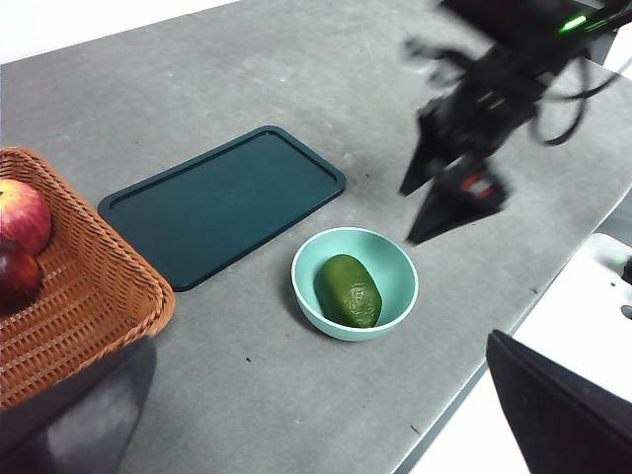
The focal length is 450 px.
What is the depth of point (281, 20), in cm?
87.5
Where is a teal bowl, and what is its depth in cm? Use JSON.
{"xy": [389, 266], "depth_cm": 46.0}
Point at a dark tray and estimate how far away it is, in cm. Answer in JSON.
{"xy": [200, 214], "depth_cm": 51.9}
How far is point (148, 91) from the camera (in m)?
0.68
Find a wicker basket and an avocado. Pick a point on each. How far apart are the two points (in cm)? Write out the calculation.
Wicker basket: pixel (102, 298), depth ≈ 42.7 cm
Avocado: pixel (350, 298), depth ≈ 41.9 cm
Difference in the image plane ≈ 23.4 cm
Depth difference = 42.7 − 41.9 = 0.8 cm
Total distance = √(difference in the image plane² + depth difference²) = √(23.4² + 0.8²) = 23.4 cm
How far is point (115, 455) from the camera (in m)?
0.10
